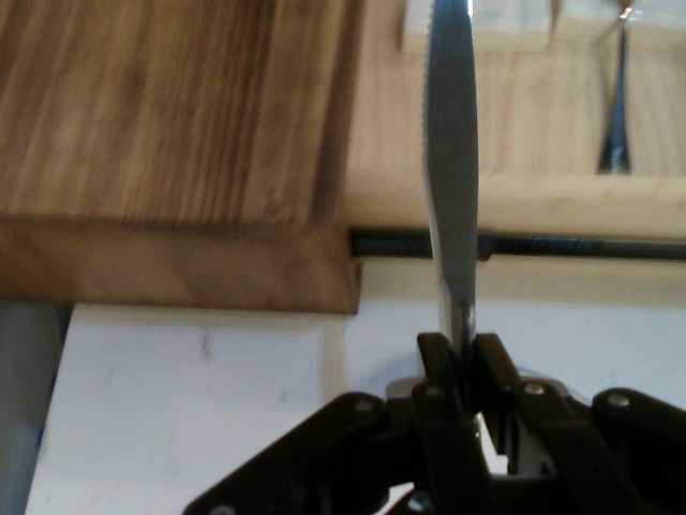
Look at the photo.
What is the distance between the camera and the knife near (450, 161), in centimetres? The knife near (450, 161) sits about 16.3 cm away.
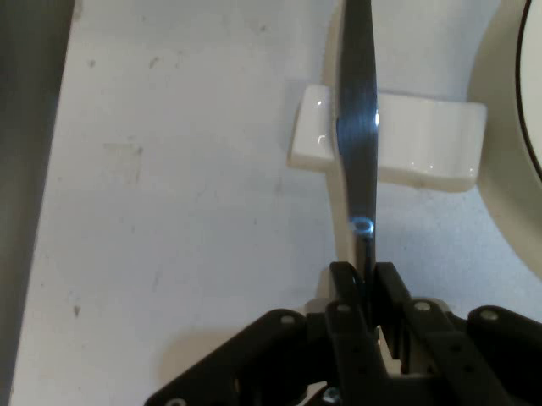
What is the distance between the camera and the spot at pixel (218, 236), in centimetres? The spot at pixel (218, 236) sits about 22.8 cm away.
